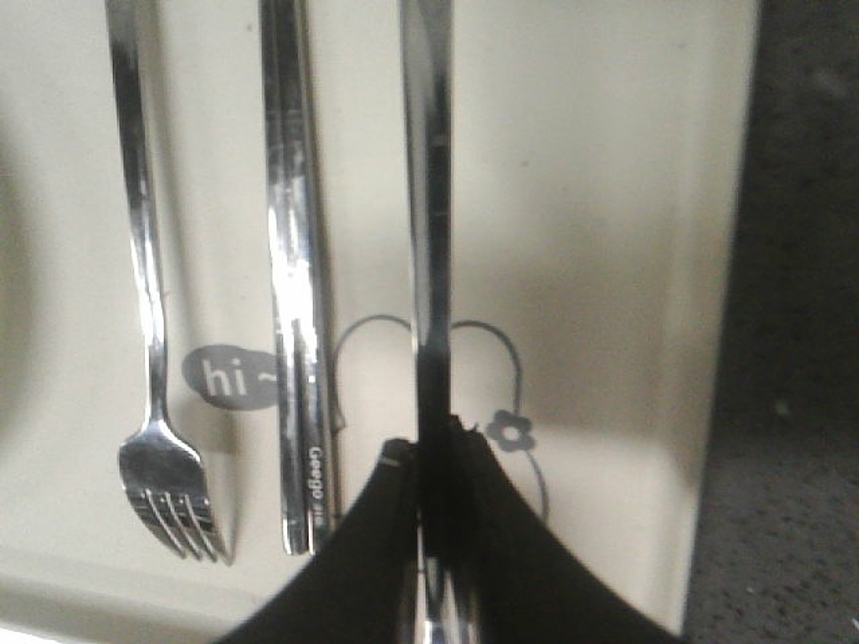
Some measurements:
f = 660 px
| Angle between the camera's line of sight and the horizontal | 71 degrees |
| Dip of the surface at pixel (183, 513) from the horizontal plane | 27 degrees |
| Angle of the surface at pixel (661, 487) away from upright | 63 degrees |
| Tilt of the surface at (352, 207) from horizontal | 1 degree |
